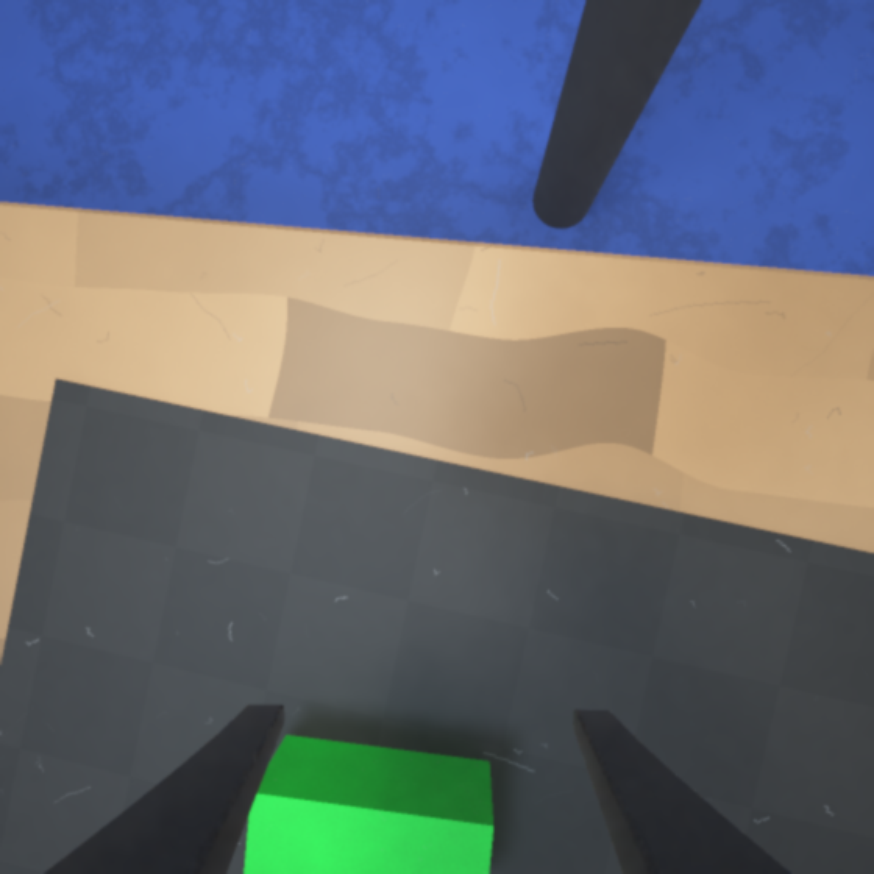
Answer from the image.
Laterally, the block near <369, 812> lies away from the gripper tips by 18 millimeters left.
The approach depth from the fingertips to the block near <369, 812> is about 54 millimeters.
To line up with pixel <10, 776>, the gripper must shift left.
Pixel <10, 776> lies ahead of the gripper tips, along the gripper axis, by 90 millimeters.
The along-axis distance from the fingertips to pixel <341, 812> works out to 54 millimeters.
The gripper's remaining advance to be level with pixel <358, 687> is 87 millimeters.
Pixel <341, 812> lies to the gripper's left.
